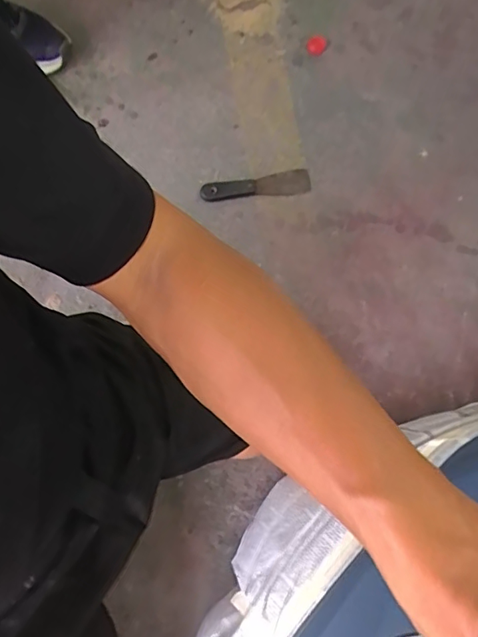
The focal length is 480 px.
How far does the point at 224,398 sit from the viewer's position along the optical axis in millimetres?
261

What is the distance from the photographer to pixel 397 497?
0.707 feet

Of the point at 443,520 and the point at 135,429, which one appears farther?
the point at 135,429

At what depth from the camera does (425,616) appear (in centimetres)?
20.1

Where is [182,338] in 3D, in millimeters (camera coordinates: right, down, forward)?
(-31, 11, 270)

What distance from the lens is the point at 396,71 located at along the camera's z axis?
1.006 metres

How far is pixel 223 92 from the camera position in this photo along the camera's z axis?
39.02 inches

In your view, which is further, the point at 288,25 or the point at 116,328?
the point at 288,25

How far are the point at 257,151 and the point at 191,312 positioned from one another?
29.29 inches

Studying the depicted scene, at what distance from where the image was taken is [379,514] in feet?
0.698

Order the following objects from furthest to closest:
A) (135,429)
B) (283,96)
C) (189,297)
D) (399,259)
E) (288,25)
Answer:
(288,25)
(283,96)
(399,259)
(135,429)
(189,297)

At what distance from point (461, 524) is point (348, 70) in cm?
105.9

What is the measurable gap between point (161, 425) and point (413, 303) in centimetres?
51.4

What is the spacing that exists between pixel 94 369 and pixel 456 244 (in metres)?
0.675

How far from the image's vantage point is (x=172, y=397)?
1.877 feet

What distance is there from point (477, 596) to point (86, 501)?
0.390 metres

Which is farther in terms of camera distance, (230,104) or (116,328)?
(230,104)

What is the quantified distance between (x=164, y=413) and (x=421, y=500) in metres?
0.384

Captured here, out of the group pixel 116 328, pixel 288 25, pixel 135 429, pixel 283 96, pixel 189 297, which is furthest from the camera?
pixel 288 25

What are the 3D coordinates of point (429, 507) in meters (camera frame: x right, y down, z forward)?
(0.084, 0.084, 0.214)

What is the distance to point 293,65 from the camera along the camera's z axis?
1.031 meters

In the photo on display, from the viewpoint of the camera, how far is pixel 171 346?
278 mm

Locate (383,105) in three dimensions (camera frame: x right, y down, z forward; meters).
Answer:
(0.291, -0.431, 0.978)
